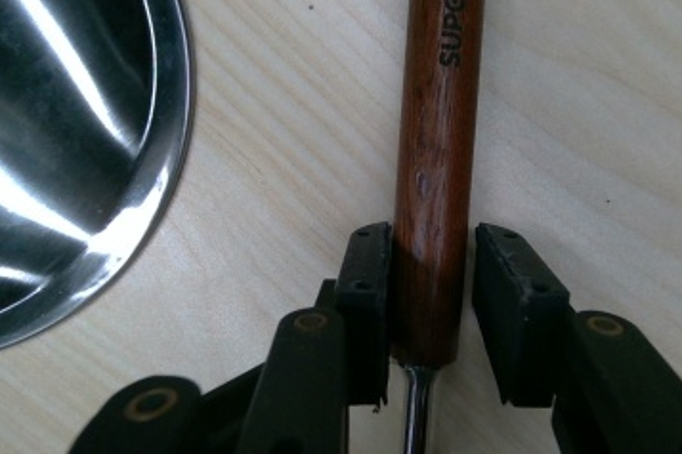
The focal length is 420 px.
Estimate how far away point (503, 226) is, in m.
0.113
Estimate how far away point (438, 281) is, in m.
0.084
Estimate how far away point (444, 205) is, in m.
0.084
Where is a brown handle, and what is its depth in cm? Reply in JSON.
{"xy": [440, 79], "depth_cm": 8.2}
